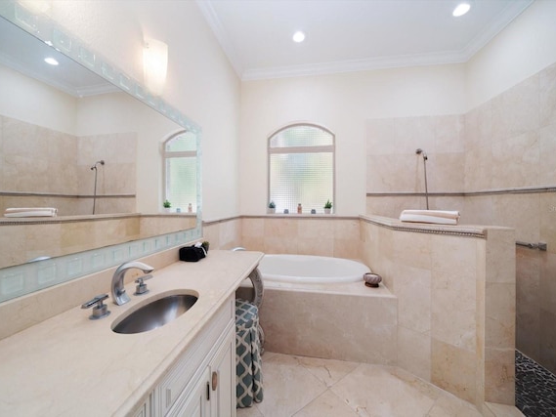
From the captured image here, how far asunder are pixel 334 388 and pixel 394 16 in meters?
3.15

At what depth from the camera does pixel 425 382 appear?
1511mm

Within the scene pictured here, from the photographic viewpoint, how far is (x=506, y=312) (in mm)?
1298

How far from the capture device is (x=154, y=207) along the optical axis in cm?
123

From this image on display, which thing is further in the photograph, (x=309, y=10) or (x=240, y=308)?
(x=309, y=10)

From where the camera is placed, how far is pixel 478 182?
2.37 metres

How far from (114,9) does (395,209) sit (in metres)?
2.93

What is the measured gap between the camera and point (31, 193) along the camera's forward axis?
687 millimetres

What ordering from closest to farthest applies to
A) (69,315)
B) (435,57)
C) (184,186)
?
1. (69,315)
2. (184,186)
3. (435,57)

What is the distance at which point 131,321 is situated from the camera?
31.9 inches

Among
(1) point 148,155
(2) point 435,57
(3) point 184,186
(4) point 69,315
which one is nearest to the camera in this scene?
(4) point 69,315

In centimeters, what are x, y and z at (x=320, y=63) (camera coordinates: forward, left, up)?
(266, -53, 182)

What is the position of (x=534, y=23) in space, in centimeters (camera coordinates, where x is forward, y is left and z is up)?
(181, -212, 154)

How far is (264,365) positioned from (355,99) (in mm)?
3005

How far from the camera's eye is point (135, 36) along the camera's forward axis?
3.60 feet

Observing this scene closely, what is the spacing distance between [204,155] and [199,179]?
257mm

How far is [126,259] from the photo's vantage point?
1015 mm

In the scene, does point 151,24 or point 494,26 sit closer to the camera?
point 151,24

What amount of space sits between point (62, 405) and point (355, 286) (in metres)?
1.80

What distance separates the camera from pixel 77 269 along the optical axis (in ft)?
2.62

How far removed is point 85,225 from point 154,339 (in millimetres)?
600

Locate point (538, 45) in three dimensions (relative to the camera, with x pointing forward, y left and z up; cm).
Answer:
(178, -212, 133)

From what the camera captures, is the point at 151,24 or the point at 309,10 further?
the point at 309,10
